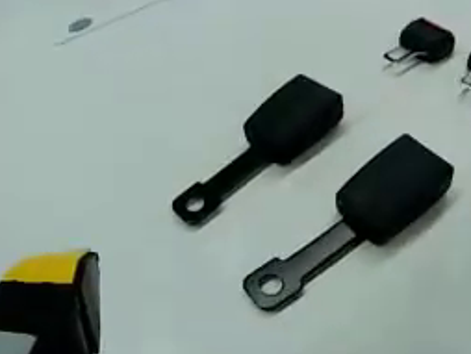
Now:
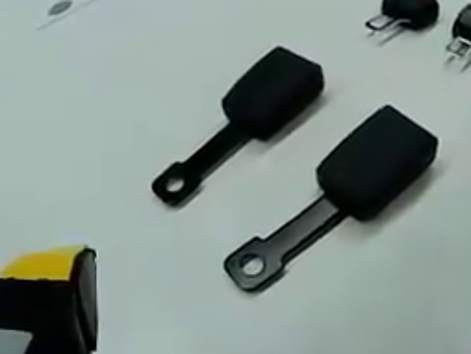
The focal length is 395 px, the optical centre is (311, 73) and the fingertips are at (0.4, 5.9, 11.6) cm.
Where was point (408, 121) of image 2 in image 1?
[425, 150]
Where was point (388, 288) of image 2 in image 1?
[403, 311]
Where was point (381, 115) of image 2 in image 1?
[399, 144]
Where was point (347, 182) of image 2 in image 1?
[365, 207]
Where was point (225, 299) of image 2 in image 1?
[241, 318]
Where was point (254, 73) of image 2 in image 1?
[276, 99]
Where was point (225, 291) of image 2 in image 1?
[242, 310]
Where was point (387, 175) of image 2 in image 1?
[404, 201]
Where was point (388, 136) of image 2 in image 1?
[406, 163]
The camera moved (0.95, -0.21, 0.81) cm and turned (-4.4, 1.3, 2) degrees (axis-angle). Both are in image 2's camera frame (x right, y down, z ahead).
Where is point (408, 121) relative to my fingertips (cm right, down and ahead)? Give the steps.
In image 1: (425, 150)
Lens distortion: small
Corrected for the turn = (425, 150) rotated by (4.4, -1.3, -2) degrees = (416, 115)
Parallax in x = 416 - 408 = 8 px, too small to triangulate
Depth: about 26.9 cm
Right of the camera: about 6.8 cm
Down from the camera: about 3.4 cm
From the fingertips = (right, down, depth) - fingertips = (6.8, 3.4, 26.9) - (0.4, 5.9, 11.6) = (6.4, -2.5, 15.3) cm
Is that point where the fingertips would close? no
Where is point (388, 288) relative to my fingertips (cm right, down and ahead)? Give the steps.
In image 1: (403, 311)
Lens distortion: too large to triangulate
Depth: about 20.0 cm
Right of the camera: about 4.4 cm
Down from the camera: about 12.4 cm
From the fingertips = (right, down, depth) - fingertips = (4.4, 12.4, 20.0) - (0.4, 5.9, 11.6) = (4.0, 6.5, 8.4) cm
Is that point where the fingertips would close? no
